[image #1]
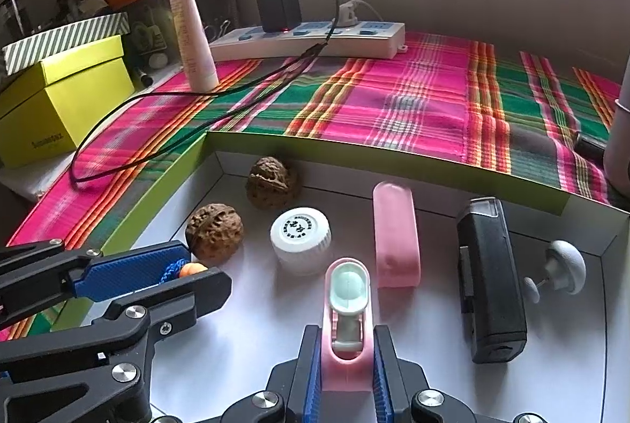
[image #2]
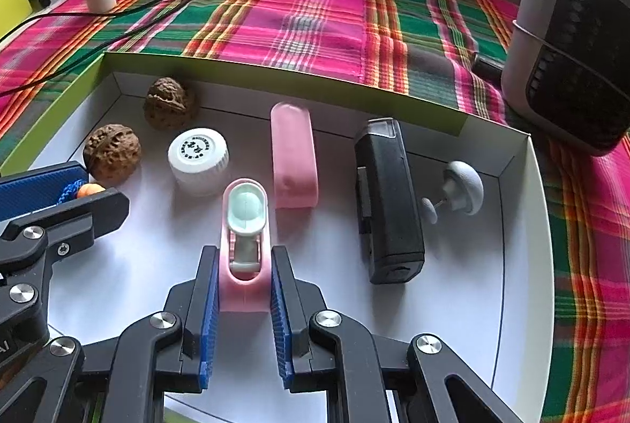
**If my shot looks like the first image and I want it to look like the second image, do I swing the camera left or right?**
right

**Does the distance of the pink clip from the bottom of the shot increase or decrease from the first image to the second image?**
increase

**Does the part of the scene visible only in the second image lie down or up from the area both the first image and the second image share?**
down

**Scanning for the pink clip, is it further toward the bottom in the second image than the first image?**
no

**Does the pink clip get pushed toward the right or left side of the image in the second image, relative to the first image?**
left

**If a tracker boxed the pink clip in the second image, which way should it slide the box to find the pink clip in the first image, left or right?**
right

